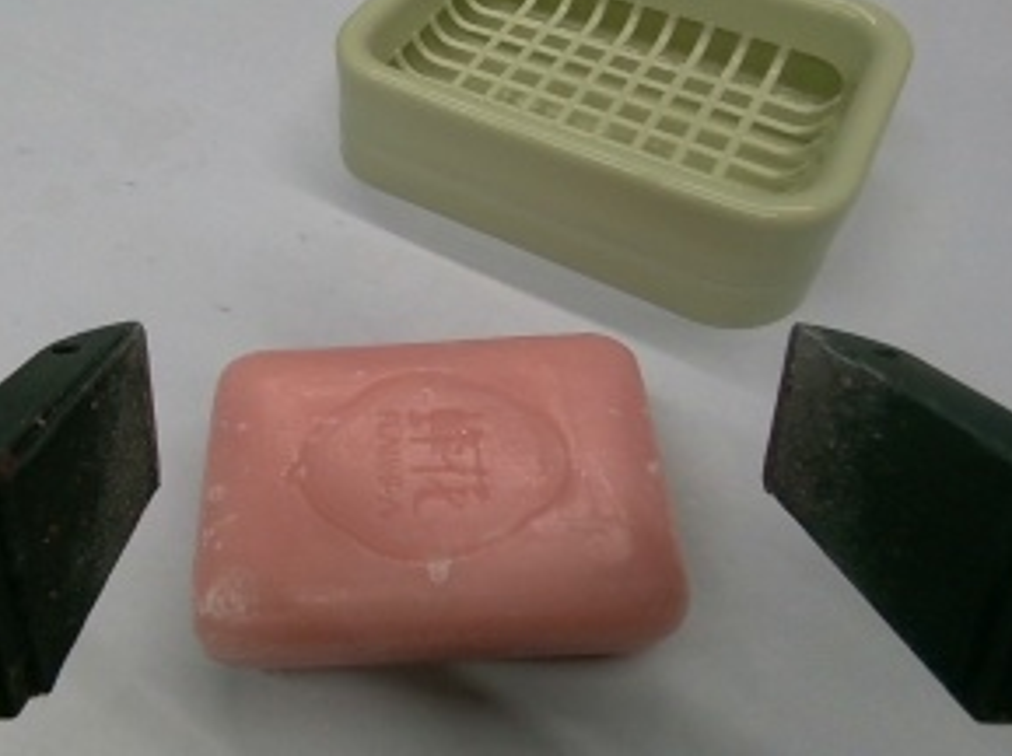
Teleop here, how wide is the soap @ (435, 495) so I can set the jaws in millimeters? 52 mm
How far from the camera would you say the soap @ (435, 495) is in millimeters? 119 mm
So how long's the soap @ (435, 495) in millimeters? 74 mm
